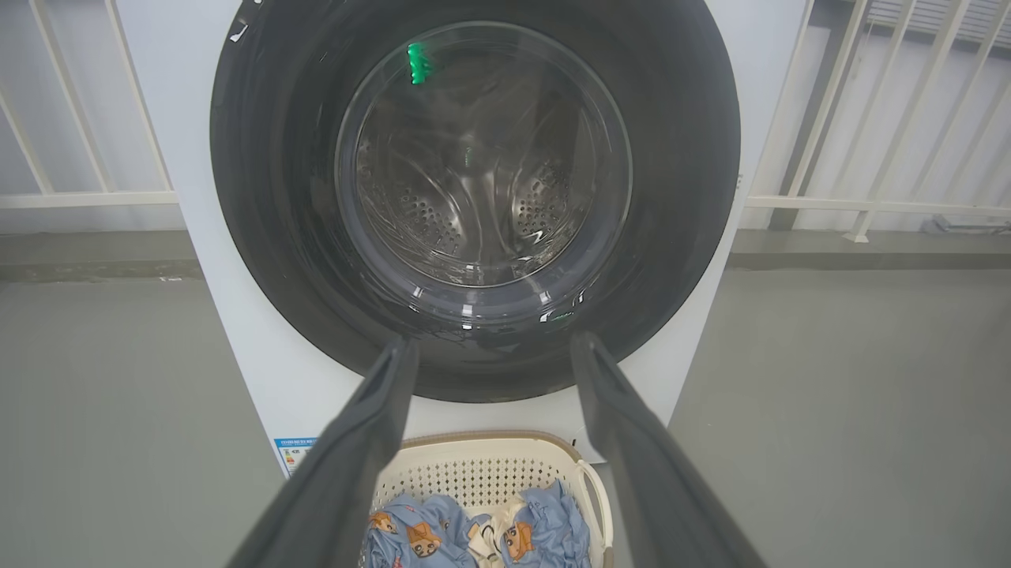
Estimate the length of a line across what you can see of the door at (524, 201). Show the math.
True size ~ 47.1 cm
Edges: (219, 201), (731, 201)
Apparent size = 731 - 219 = 512 px
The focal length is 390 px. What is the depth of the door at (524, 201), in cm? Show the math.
Distance from the camera = focal length * true size / apparent size = 390 * 47.1 / 512 = 35.9 cm
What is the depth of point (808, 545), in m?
0.532
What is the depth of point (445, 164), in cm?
41.9
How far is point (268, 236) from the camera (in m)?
0.357
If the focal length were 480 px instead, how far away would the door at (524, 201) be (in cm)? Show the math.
Distance from the camera = focal length * true size / apparent size = 480 * 47.1 / 512 = 44.2 cm
